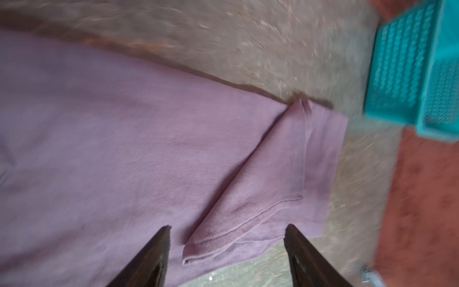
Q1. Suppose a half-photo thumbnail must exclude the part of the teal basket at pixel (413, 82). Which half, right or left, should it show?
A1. left

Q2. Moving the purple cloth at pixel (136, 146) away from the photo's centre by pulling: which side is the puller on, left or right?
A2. left

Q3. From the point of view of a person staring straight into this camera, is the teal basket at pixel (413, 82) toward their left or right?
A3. left

